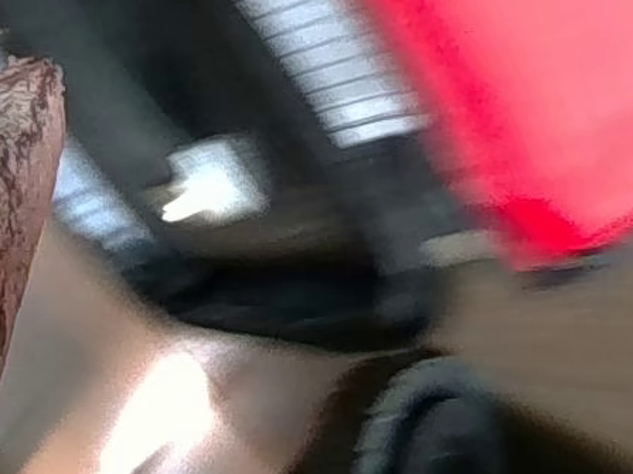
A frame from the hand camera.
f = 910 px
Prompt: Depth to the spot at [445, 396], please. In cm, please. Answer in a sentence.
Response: In camera coordinates, the spot at [445, 396] has a depth of 62.1 cm.

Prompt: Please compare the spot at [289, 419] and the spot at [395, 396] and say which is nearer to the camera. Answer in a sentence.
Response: Checking the spot at [289, 419] against the spot at [395, 396], the one with less depth is the spot at [395, 396].

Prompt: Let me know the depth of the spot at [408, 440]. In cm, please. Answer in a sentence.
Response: Seen from the camera, the spot at [408, 440] lies at a depth of 60.5 cm.

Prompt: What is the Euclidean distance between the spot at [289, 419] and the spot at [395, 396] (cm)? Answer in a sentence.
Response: The distance separating the spot at [289, 419] and the spot at [395, 396] is roughly 16.7 cm.

